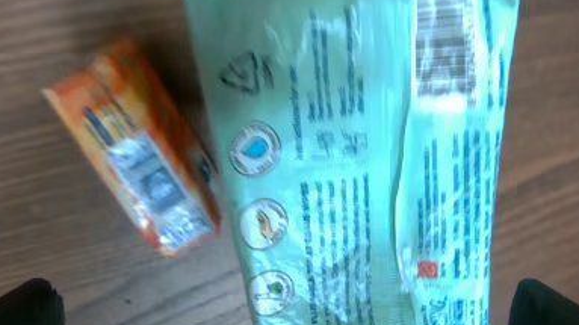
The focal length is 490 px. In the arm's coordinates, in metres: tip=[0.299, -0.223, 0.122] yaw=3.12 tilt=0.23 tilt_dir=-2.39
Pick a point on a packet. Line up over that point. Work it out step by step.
Packet: at (354, 32)
Going straight down, the gripper lands at: (255, 242)
Gap right in the image ≈ 0.023 m
Gap up in the image ≈ 0.050 m
Image right, in the arm's axes = (cos(yaw), sin(yaw)) = (cos(3.12), sin(3.12)) = (-1.000, 0.022)
Image up, in the arm's axes = (-sin(yaw), cos(yaw)) = (-0.022, -1.000)
Move = gap right × image right + gap up × image up = 0.023 × (-1.000, 0.022) + 0.050 × (-0.022, -1.000) = (-0.024, -0.049) m
Goal = tip + move = (0.299, -0.223) + (-0.024, -0.049) = (0.275, -0.272) m
Distance to move = √((-0.024)² + (-0.049)²) = 0.055 m
Lined up before the move (within 0.02 m)? 0.055 ≥ 0.02, so no
